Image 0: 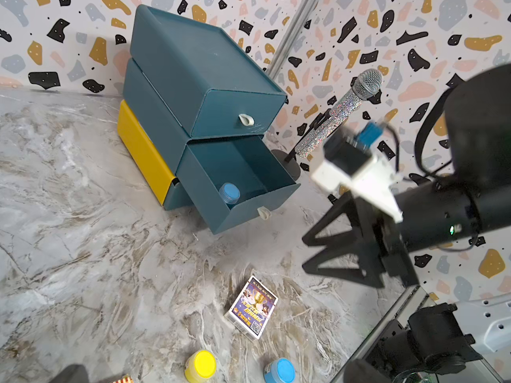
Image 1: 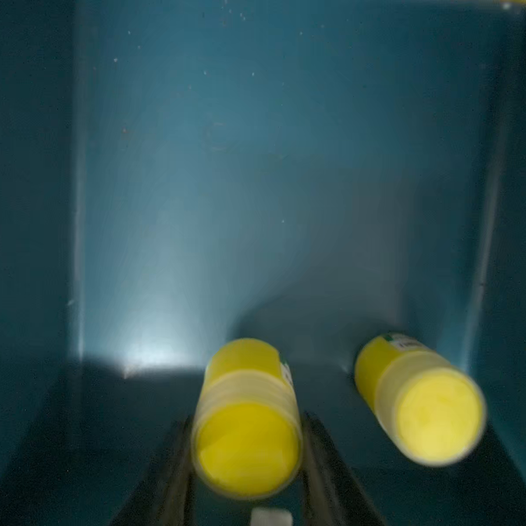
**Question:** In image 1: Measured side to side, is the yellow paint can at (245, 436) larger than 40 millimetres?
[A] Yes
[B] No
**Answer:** [B]

